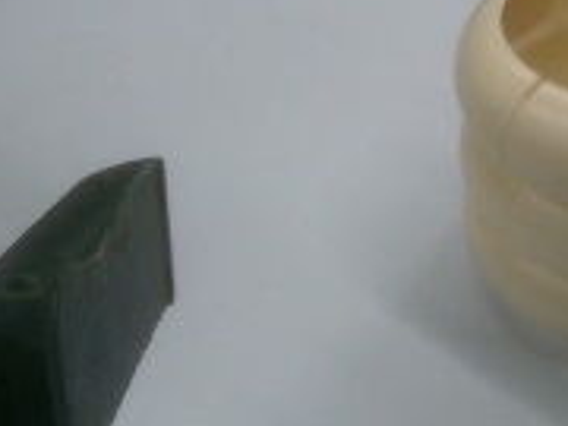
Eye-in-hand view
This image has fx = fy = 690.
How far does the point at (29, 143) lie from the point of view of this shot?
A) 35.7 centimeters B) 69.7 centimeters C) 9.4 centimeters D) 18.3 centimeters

A) 35.7 centimeters

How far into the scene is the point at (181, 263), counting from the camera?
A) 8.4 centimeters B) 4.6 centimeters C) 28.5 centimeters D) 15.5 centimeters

C) 28.5 centimeters

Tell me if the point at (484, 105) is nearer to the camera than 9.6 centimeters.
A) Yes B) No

B) No

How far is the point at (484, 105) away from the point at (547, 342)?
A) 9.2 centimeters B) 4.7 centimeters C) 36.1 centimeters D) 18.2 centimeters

A) 9.2 centimeters

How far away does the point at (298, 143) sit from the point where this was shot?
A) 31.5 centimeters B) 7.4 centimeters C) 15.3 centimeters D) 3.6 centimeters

A) 31.5 centimeters

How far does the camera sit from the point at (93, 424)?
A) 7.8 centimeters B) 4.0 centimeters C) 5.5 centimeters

A) 7.8 centimeters

